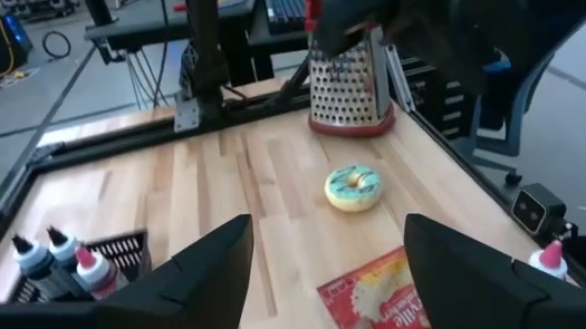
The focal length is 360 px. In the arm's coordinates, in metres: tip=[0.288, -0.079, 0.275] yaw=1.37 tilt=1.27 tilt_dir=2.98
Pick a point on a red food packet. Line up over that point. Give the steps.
Red food packet: pixel (370, 298)
Going straight down, the gripper lands: below the picture
Gap right in the picture ≈ 0.029 m
Gap up in the picture ≈ 0.145 m
Picture right, in the arm's axes = (cos(yaw), sin(yaw)) = (cos(1.37), sin(1.37)) = (0.199, 0.980)
Picture up, in the arm's axes = (-sin(yaw), cos(yaw)) = (-0.980, 0.199)
Move = gap right * picture right + gap up * picture up = 0.029 * (0.199, 0.980) + 0.145 * (-0.980, 0.199) = (-0.136, 0.057) m
Goal = tip + move = (0.288, -0.079) + (-0.136, 0.057) = (0.152, -0.022) m
Length of the move = sqrt((-0.136)^2 + 0.057^2) = 0.147 m
Lined up before moving (within 0.02 m)? 0.147 >= 0.02, so no
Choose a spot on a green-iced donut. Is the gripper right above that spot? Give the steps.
Green-iced donut: pixel (353, 187)
Going straight down, the gripper lands: below the picture
Gap right in the picture ≈ 0.030 m
Gap up in the picture ≈ 0.312 m
Picture right, in the arm's axes = (cos(yaw), sin(yaw)) = (cos(1.37), sin(1.37)) = (0.199, 0.980)
Picture up, in the arm's axes = (-sin(yaw), cos(yaw)) = (-0.980, 0.199)
Move = gap right * picture right + gap up * picture up = 0.030 * (0.199, 0.980) + 0.312 * (-0.980, 0.199) = (-0.300, 0.091) m
Goal = tip + move = (0.288, -0.079) + (-0.300, 0.091) = (-0.012, 0.012) m
Length of the move = sqrt((-0.300)^2 + 0.091^2) = 0.313 m
Lined up (within 0.02 m)? 0.313 >= 0.02, so no
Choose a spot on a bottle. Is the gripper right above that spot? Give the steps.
Bottle: pixel (105, 279)
Going straight down, the gripper lands: below the picture
Gap right in the picture ≈ -0.246 m
Gap up in the picture ≈ 0.152 m
Picture right, in the arm's axes = (cos(yaw), sin(yaw)) = (cos(1.37), sin(1.37)) = (0.199, 0.980)
Picture up, in the arm's axes = (-sin(yaw), cos(yaw)) = (-0.980, 0.199)
Move = gap right * picture right + gap up * picture up = -0.246 * (0.199, 0.980) + 0.152 * (-0.980, 0.199) = (-0.198, -0.211) m
Goal = tip + move = (0.288, -0.079) + (-0.198, -0.211) = (0.090, -0.290) m
Length of the move = sqrt((-0.198)^2 + (-0.211)^2) = 0.289 m
Lined up (within 0.02 m)? 0.289 >= 0.02, so no
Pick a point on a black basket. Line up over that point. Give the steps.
Black basket: pixel (122, 249)
Going straight down, the gripper lands: below the picture
Gap right in the picture ≈ -0.279 m
Gap up in the picture ≈ 0.231 m
Picture right, in the arm's axes = (cos(yaw), sin(yaw)) = (cos(1.37), sin(1.37)) = (0.199, 0.980)
Picture up, in the arm's axes = (-sin(yaw), cos(yaw)) = (-0.980, 0.199)
Move = gap right * picture right + gap up * picture up = -0.279 * (0.199, 0.980) + 0.231 * (-0.980, 0.199) = (-0.282, -0.227) m
Goal = tip + move = (0.288, -0.079) + (-0.282, -0.227) = (0.006, -0.306) m
Length of the move = sqrt((-0.282)^2 + (-0.227)^2) = 0.362 m
Lined up before moving (within 0.02 m)? 0.362 >= 0.02, so no
